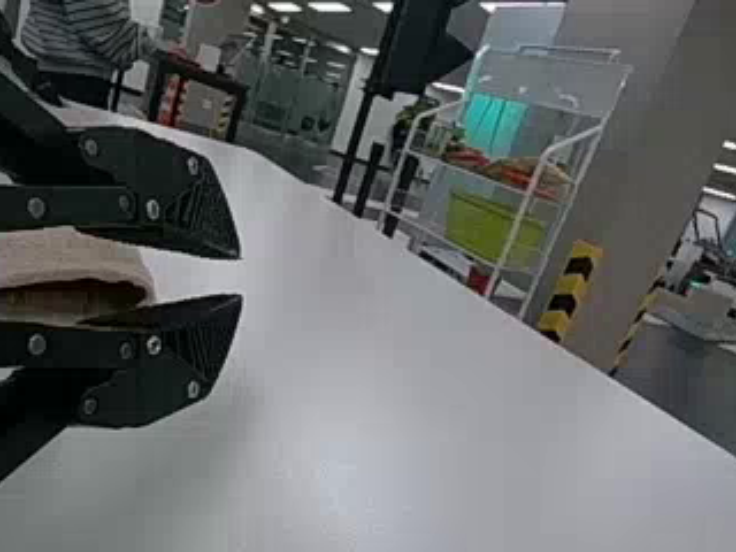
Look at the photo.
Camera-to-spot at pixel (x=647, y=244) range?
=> About 240.4 cm
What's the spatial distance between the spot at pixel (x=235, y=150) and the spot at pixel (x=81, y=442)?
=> About 98.9 cm
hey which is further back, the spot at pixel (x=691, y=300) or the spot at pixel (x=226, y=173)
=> The spot at pixel (x=691, y=300)
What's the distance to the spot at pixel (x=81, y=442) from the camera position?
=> About 19.5 cm
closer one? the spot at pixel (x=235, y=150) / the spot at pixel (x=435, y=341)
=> The spot at pixel (x=435, y=341)
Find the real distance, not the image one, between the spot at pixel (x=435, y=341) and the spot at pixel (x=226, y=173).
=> About 54.5 cm
